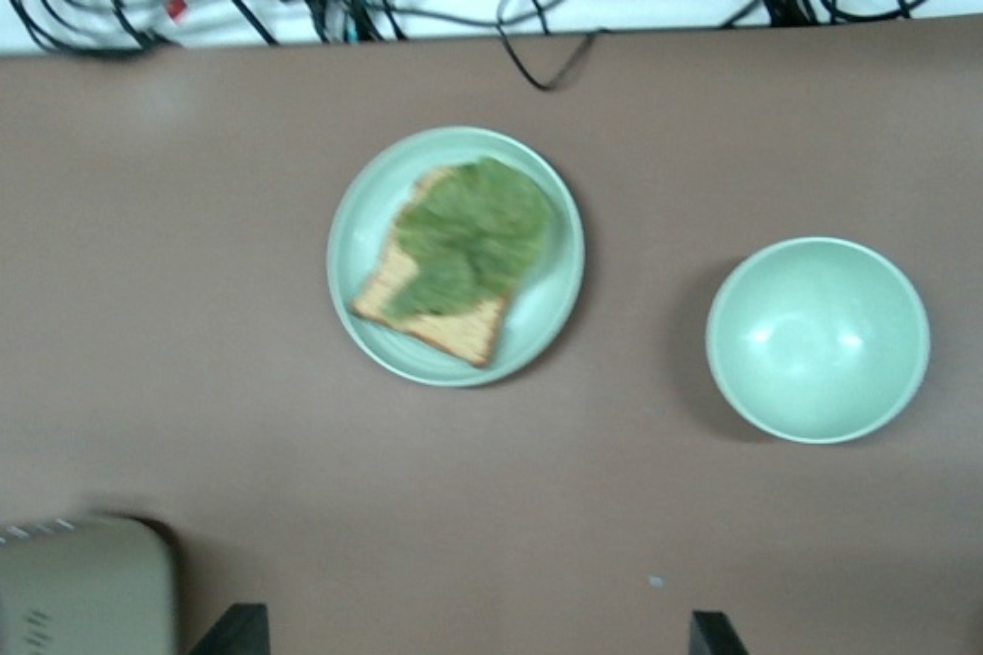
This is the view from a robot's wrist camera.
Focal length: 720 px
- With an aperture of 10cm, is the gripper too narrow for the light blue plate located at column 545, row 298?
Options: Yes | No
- Yes
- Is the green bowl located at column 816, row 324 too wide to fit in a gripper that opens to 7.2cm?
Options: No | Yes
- Yes
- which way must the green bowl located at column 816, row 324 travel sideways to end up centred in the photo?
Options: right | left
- left
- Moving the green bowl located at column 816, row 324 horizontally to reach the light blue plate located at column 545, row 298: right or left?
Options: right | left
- left
